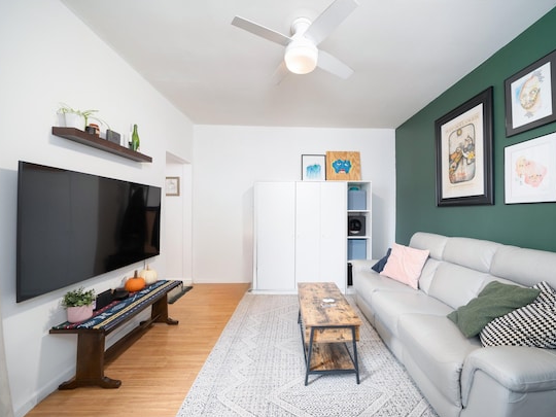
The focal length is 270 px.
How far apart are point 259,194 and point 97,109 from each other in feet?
7.25

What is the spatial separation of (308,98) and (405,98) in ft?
4.07

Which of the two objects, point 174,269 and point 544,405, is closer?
point 544,405

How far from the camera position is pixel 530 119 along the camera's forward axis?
1.92 metres

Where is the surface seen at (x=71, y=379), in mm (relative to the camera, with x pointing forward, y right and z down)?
(2054, -1500, 1256)

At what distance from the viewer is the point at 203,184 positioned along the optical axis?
14.9 ft

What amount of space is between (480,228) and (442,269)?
595 millimetres

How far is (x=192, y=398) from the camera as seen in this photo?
1.82m

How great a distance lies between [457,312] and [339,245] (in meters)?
2.25

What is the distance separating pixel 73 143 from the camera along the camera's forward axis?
207 centimetres

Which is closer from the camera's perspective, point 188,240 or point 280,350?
point 280,350

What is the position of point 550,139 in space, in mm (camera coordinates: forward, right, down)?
(1769, 1965, -495)

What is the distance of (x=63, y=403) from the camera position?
1844mm

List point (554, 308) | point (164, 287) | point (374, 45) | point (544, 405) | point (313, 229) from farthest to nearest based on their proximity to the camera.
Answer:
point (313, 229) → point (164, 287) → point (374, 45) → point (554, 308) → point (544, 405)

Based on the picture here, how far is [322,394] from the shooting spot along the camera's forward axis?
177 centimetres

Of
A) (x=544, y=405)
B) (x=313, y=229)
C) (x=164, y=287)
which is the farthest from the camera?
(x=313, y=229)

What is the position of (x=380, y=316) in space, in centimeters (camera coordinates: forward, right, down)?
(233, 94, 98)

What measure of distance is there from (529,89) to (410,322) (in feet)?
6.63

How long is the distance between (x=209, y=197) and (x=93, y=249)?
2.47 metres

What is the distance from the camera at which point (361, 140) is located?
4.50m

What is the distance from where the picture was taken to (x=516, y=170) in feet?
6.79

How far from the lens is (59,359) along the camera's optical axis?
200 centimetres
